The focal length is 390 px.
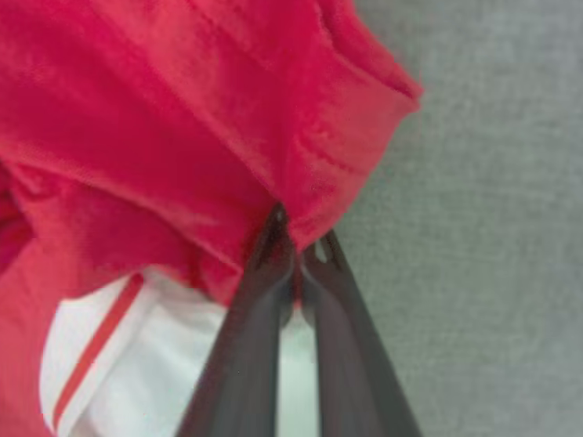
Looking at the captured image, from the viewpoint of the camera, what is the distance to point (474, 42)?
0.084 m

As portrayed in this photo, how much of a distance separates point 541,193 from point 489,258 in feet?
0.075

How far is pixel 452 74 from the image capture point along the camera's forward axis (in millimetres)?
87

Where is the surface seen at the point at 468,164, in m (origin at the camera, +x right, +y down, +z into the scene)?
(0.045, -0.014, 0.097)

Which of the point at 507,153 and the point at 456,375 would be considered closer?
the point at 507,153

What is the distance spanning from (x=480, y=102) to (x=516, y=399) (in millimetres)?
110

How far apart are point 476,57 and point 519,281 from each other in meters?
0.067

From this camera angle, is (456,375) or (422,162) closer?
(422,162)

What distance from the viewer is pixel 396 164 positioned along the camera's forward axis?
97 mm

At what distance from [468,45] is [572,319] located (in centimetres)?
9.3

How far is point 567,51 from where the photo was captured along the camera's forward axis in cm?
8.5

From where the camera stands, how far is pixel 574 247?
0.355ft

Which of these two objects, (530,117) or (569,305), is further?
(569,305)

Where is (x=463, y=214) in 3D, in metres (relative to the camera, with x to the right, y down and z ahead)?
(0.046, -0.001, 0.103)

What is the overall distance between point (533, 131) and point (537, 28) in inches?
0.95

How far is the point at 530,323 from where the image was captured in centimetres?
12.1

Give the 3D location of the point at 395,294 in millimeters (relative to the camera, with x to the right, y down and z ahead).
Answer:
(30, 22, 115)

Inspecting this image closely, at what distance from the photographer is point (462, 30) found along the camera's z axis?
8.3cm

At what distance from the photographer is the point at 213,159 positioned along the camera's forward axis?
0.096 metres

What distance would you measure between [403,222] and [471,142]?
0.026 metres

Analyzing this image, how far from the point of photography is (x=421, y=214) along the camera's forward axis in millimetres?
103
